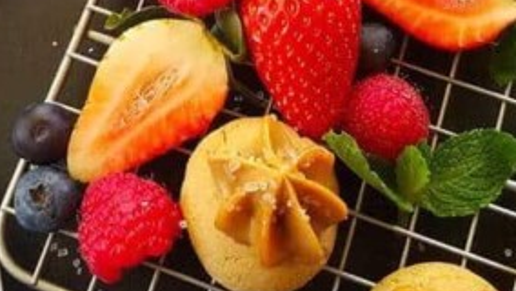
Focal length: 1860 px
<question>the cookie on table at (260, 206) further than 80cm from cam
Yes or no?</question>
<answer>No</answer>
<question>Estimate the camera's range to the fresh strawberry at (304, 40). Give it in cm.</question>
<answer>About 42.5cm from the camera.</answer>
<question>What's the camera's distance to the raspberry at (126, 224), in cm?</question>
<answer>41.3cm, roughly.</answer>
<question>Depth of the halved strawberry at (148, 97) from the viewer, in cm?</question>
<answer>Looks like 43.2cm.</answer>
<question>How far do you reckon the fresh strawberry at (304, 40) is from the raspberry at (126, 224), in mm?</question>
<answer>Estimated: 58mm.</answer>
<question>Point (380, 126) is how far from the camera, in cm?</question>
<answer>42.6cm from the camera.</answer>
